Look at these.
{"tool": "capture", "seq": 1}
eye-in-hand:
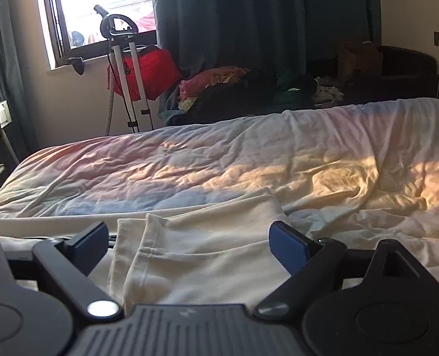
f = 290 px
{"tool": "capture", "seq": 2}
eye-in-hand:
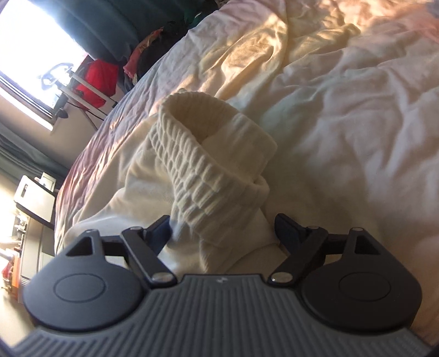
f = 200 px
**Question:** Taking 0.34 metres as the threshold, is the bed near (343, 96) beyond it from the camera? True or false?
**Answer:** false

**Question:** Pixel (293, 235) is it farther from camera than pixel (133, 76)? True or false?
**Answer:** false

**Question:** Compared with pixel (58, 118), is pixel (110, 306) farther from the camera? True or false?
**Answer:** false

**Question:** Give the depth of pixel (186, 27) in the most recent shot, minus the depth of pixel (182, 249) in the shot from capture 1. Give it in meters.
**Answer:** 0.55 metres

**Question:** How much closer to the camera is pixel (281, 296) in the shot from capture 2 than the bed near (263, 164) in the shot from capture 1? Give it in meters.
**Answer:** 0.62 metres

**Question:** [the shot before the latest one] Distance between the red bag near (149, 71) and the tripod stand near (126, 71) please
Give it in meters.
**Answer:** 0.18 metres

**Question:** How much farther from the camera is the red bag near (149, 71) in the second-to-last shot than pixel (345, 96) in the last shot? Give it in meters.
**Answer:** 1.25 metres

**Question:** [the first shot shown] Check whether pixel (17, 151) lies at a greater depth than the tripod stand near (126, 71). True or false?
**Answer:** true

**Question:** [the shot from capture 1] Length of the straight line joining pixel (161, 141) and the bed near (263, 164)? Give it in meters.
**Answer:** 0.32 metres

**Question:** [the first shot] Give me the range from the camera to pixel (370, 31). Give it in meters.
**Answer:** 1.72 metres

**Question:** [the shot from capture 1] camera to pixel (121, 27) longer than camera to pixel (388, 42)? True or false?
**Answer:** false

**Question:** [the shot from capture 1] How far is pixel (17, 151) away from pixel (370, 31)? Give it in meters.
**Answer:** 2.73 metres

